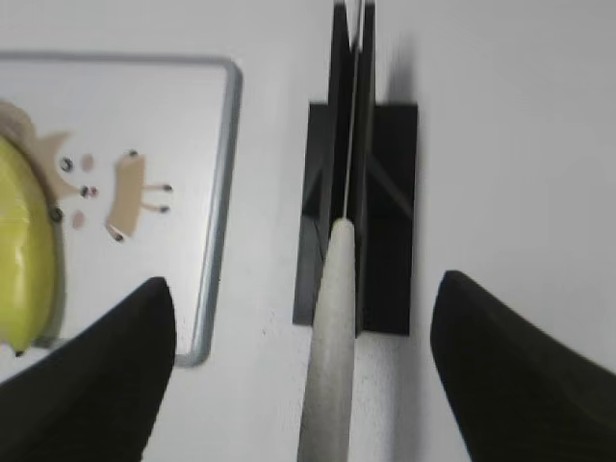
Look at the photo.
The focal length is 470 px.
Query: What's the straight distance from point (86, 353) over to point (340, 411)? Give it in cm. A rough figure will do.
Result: 12 centimetres
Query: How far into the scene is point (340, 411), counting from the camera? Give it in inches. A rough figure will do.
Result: 7 inches
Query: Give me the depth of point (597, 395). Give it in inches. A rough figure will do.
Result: 3 inches
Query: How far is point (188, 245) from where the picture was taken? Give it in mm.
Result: 337 millimetres
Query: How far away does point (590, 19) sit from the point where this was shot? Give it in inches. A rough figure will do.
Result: 13 inches
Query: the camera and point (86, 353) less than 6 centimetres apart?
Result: No
